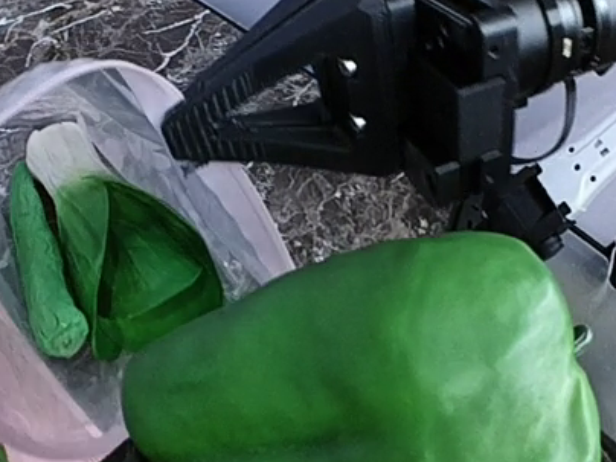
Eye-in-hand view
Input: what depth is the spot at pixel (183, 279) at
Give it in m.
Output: about 0.275 m
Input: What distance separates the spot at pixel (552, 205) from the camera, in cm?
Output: about 44.6 cm
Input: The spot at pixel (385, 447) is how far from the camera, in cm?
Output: about 7.1 cm
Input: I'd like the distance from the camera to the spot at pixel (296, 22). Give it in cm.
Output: about 15.4 cm
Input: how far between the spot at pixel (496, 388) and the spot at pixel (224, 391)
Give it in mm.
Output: about 41 mm
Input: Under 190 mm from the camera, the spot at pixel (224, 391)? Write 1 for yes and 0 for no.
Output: 1
